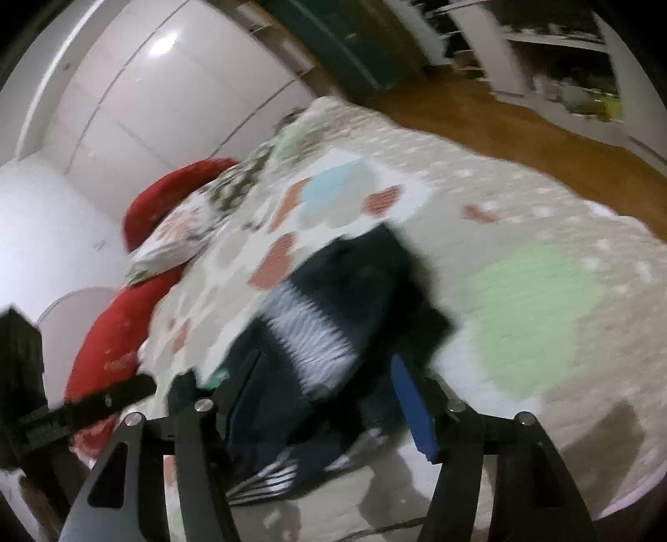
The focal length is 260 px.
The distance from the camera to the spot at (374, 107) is 2169 millimeters.
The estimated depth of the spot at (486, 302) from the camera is 135 millimeters.
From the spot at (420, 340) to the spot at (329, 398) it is 63 millimeters.
